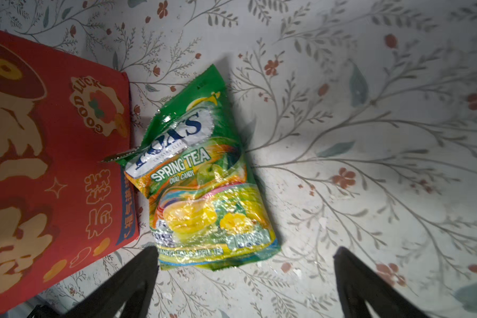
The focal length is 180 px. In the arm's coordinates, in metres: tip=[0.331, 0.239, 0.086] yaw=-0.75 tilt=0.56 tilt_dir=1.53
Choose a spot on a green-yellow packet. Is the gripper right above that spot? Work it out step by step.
Green-yellow packet: at (204, 179)
Going straight down, the gripper lands at: (279, 210)
Error right in the image ≈ -0.058 m
Error up in the image ≈ 0.028 m
Image right, in the arm's axes = (cos(yaw), sin(yaw)) = (cos(-0.75), sin(-0.75)) = (0.732, -0.682)
Image up, in the arm's axes = (-sin(yaw), cos(yaw)) = (0.682, 0.732)
Move = error right × image right + error up × image up = -0.058 × (0.732, -0.682) + 0.028 × (0.682, 0.732) = (-0.023, 0.060) m
Goal = tip + move = (0.331, 0.239) + (-0.023, 0.060) = (0.308, 0.299) m
Length of the move = √((-0.023)² + 0.060²) = 0.064 m
Lined up (within 0.02 m)? 0.064 ≥ 0.02, so no
